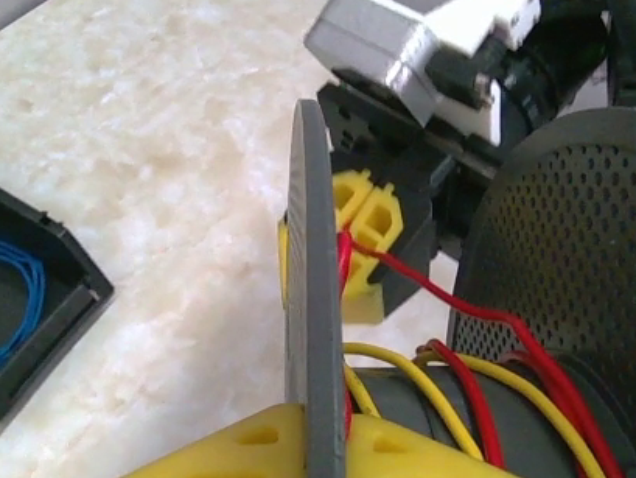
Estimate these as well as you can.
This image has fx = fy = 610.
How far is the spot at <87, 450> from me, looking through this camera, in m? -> approximately 0.439 m
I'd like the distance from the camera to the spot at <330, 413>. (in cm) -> approximately 6.3 cm
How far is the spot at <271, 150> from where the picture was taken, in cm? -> approximately 61.0 cm
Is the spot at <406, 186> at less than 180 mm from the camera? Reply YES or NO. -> NO
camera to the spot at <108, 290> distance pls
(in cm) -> approximately 46.5 cm
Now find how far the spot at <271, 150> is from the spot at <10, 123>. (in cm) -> approximately 24.1 cm
